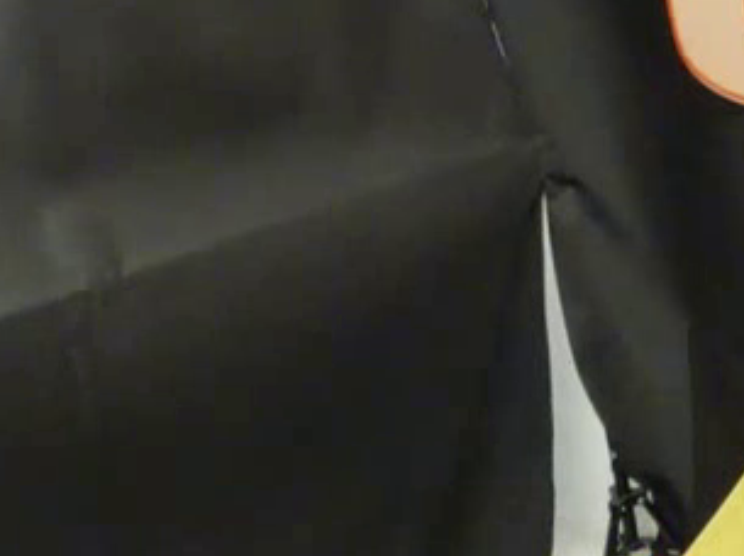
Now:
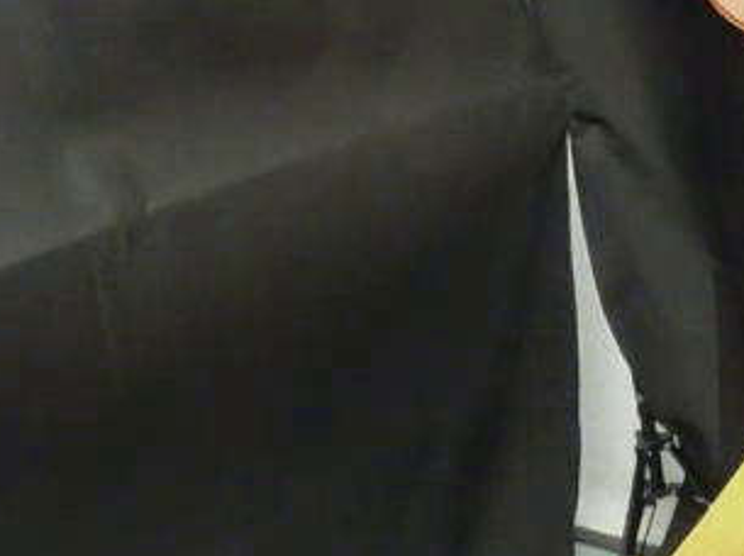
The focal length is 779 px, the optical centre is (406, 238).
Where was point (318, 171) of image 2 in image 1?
[293, 232]
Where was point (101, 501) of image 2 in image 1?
[74, 551]
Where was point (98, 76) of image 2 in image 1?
[78, 136]
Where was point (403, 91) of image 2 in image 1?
[379, 151]
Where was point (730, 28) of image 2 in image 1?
[704, 90]
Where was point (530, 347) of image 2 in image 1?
[503, 404]
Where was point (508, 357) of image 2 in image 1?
[481, 412]
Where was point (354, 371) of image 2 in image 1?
[327, 427]
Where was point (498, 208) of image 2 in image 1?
[473, 269]
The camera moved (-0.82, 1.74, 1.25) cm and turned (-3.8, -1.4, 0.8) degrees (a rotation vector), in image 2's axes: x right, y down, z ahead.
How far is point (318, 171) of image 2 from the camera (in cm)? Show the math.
In image 1: (293, 232)
Lens distortion: too large to triangulate
Depth by eye ≈ 75.9 cm
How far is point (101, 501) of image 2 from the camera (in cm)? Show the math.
In image 1: (74, 551)
Lens distortion: too large to triangulate
Depth by eye ≈ 60.4 cm
